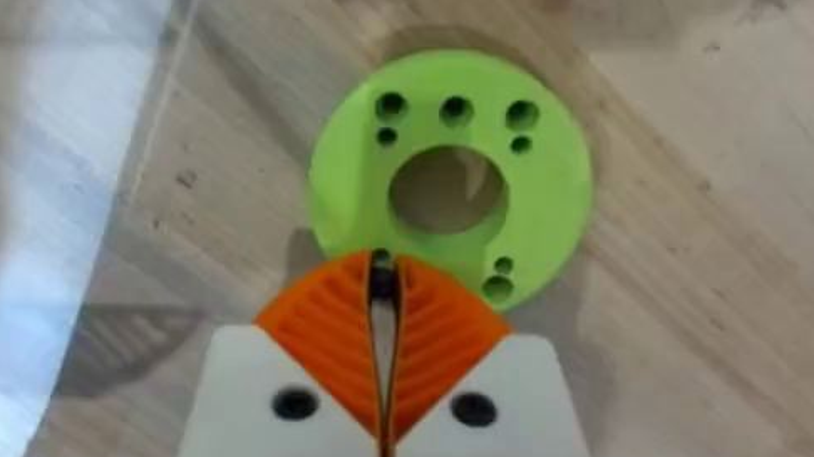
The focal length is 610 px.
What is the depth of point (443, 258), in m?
0.207
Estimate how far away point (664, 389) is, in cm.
24.0
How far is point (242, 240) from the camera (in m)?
0.224
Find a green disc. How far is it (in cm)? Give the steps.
Position in the image: (449, 97)
Edge pixels: (326, 130), (587, 212)
Apparent size = sqrt((587 - 326)^2 + (212 - 130)^2) = 274 px
True size: about 8.6 cm
Distance = focal length * true size / apparent size = 610 * 8.6 / 274 = 19.1 cm
